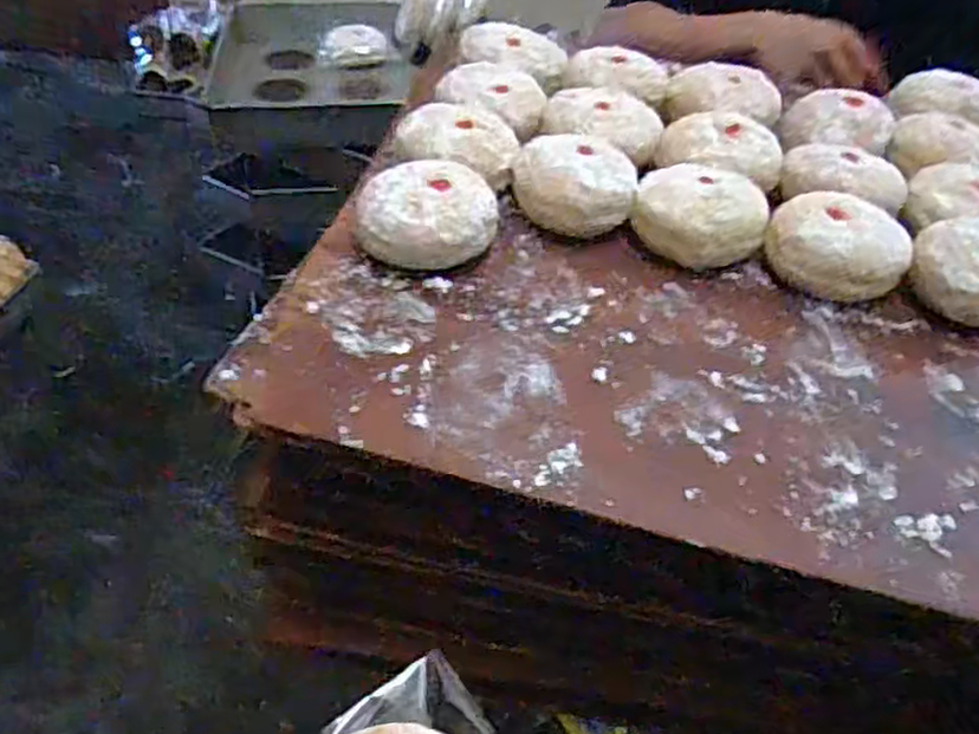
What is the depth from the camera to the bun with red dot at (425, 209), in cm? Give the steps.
Edge pixels: (351, 215), (500, 215)
Real span across the view ≈ 9.6 cm
Span in the image = 500 - 351 = 149 px
Focal length ≈ 820 px
Distance from the camera = focal length * real span / span in the image = 820 * 9.6 / 149 = 52.8 cm
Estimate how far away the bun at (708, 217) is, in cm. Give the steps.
Edge pixels: (629, 216), (770, 216)
Real span across the view ≈ 9.7 cm
Span in the image = 770 - 629 = 141 px
Distance from the camera = focal length * real span / span in the image = 820 * 9.7 / 141 = 56.4 cm
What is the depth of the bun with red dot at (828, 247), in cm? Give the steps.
Edge pixels: (762, 247), (913, 247)
Real span across the view ≈ 9.9 cm
Span in the image = 913 - 762 = 151 px
Distance from the camera = focal length * real span / span in the image = 820 * 9.9 / 151 = 53.8 cm
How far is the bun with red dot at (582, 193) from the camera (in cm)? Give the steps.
Edge pixels: (511, 186), (637, 186)
Real span across the view ≈ 8.7 cm
Span in the image = 637 - 511 = 126 px
Distance from the camera = focal length * real span / span in the image = 820 * 8.7 / 126 = 56.6 cm
